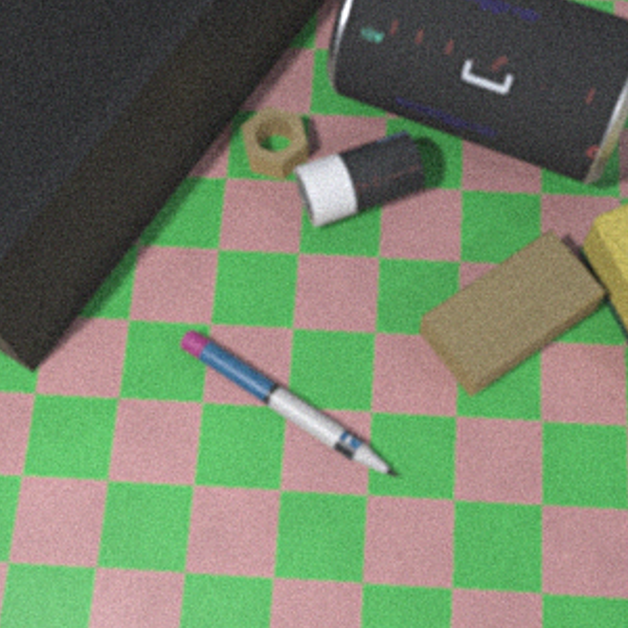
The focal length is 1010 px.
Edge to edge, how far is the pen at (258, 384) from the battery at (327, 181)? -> 6.6 centimetres
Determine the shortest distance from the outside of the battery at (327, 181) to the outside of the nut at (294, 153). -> 0.6 centimetres
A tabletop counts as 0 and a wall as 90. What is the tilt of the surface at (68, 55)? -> 0°
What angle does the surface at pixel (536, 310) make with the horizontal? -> 0°
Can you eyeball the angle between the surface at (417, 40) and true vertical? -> 52°
